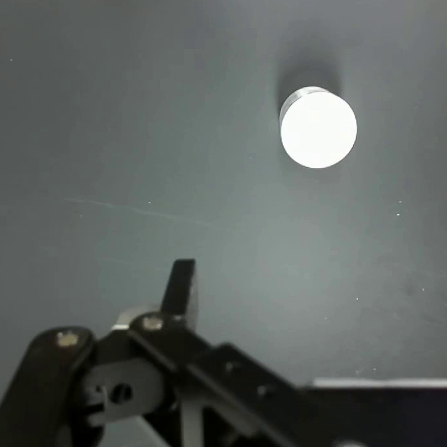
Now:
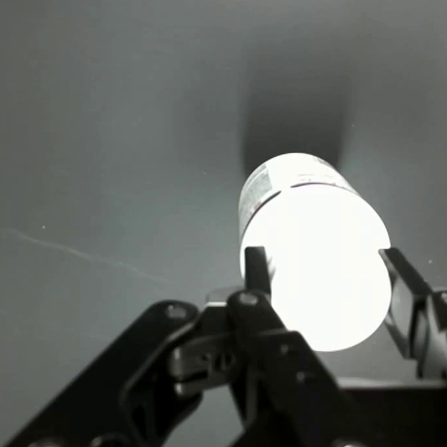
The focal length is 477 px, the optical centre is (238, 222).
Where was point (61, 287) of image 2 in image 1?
[161, 241]
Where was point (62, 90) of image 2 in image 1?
[157, 113]
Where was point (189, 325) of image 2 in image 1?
on the gripper
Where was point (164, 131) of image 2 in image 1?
[223, 132]
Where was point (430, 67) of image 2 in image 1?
[385, 78]
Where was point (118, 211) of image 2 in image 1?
[196, 187]
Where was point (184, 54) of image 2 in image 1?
[232, 84]
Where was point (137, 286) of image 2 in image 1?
[211, 235]
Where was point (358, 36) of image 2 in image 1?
[339, 63]
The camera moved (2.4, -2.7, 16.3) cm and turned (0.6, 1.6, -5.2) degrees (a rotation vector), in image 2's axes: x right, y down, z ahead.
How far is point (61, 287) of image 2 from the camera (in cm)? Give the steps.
Same point in image 1: (161, 241)
Lens distortion: small
Corrected for the turn = (161, 241) rotated by (-0.6, -1.6, 5.2) degrees = (146, 238)
Shift in x = 146 - 61 = 85 px
Pixels from centre = 146 - 238 = -92 px
Depth = (focal length * move right - pixels from centre * move ahead) / shift = (477 * 2.4 - (-92) * 16.3) / 85 = (1144.8 - (-1499.6)) / 85 = 2644.4 / 85 = 31.1 cm
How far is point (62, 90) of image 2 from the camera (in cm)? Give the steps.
Same point in image 1: (157, 113)
Lens distortion: small
Corrected for the turn = (157, 113) rotated by (-0.6, -1.6, 5.2) degrees = (153, 110)
Shift in x = 153 - 62 = 91 px
Pixels from centre = 153 - 238 = -85 px
Depth = (focal length * move right - pixels from centre * move ahead) / shift = (477 * 2.4 - (-85) * 16.3) / 91 = (1144.8 - (-1385.5)) / 91 = 2530.3 / 91 = 27.8 cm
